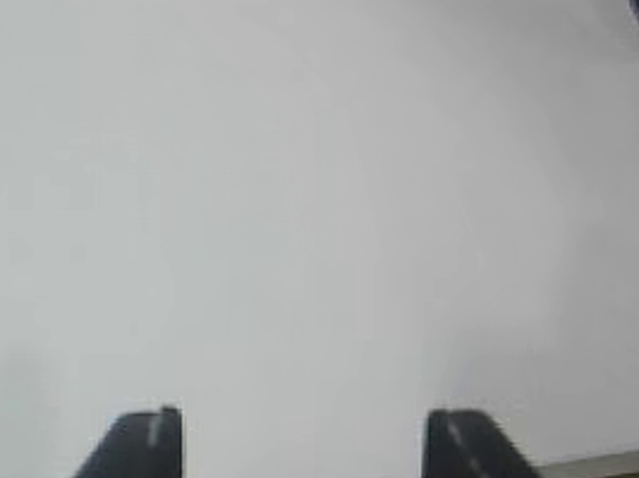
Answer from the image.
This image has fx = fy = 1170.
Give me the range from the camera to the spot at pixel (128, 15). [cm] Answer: 46.1 cm
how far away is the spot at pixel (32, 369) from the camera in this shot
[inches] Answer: 14.8 in
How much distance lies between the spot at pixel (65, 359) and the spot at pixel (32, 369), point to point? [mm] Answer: 11 mm
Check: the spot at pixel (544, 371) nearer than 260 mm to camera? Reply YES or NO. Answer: NO
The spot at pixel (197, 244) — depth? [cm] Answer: 39.8 cm
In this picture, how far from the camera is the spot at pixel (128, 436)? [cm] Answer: 10.9 cm
